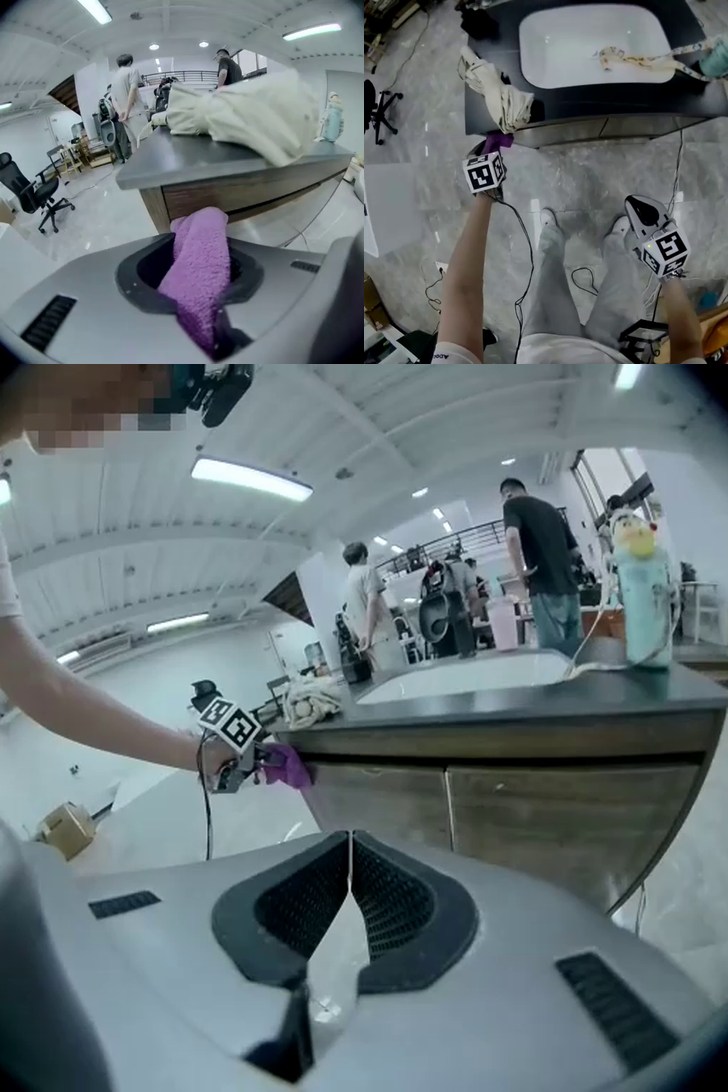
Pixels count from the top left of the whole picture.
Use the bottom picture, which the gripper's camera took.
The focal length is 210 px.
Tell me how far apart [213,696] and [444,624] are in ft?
7.930

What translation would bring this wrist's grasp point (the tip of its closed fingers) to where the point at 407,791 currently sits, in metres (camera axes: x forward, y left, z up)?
(0.251, -0.088, -0.056)

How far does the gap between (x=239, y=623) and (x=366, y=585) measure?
172.67 inches

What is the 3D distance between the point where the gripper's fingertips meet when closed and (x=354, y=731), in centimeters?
24.9

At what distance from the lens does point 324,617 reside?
11.264 ft

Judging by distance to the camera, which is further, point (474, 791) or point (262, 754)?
point (262, 754)

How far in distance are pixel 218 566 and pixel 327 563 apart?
171.2 cm

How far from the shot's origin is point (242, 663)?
466.5 centimetres

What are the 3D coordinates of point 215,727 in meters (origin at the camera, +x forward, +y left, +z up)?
(0.295, 0.233, 0.001)

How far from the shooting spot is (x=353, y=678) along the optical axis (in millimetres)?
707

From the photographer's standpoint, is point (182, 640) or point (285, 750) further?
point (182, 640)

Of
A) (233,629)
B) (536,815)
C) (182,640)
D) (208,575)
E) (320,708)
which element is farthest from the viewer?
(233,629)

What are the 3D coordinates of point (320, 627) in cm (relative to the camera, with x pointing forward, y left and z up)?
(356.4, 75.6, 178.7)

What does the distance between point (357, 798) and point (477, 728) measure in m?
0.282

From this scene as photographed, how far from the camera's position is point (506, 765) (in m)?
0.256

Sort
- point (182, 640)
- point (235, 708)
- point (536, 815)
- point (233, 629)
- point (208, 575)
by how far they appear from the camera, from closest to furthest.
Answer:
point (536, 815), point (235, 708), point (208, 575), point (182, 640), point (233, 629)

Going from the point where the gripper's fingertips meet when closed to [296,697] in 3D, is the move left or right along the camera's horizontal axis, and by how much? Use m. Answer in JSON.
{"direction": "left", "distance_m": 0.106}

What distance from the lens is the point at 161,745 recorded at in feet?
0.862

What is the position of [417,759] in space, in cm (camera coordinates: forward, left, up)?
(33.2, -8.4, -5.0)

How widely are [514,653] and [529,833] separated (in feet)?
1.403

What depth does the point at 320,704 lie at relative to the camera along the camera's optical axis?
0.376 meters

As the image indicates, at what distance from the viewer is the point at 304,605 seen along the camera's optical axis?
440.5cm

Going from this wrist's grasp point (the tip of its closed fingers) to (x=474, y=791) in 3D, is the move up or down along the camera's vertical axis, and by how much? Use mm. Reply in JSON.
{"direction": "down", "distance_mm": 40}

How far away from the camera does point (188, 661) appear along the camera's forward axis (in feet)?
12.157

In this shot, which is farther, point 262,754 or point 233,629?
point 233,629

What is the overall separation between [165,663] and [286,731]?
5.038m

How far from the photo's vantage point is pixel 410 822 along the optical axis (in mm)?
389
